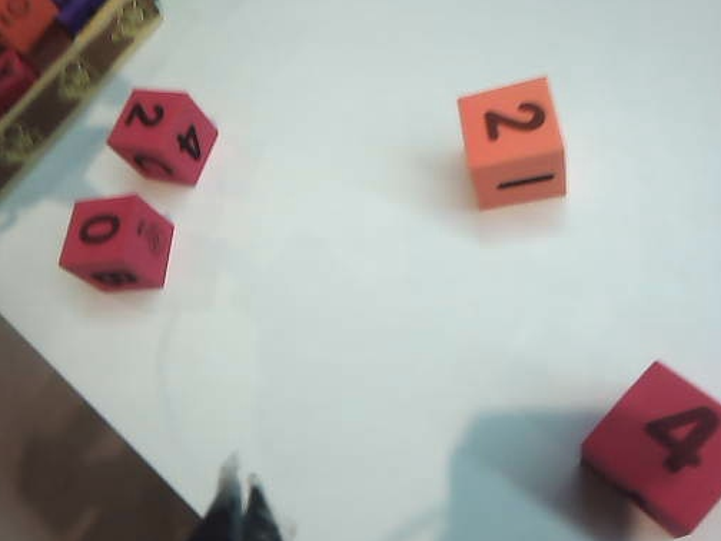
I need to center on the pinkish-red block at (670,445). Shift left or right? Right.
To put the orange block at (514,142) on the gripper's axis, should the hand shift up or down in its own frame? Down.
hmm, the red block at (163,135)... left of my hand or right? Left.
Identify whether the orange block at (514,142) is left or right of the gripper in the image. Right.
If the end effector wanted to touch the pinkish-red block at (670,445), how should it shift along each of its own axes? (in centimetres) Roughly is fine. 16 cm to the right, 13 cm down, 13 cm forward.
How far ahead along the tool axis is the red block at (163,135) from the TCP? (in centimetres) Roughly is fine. 36 cm.
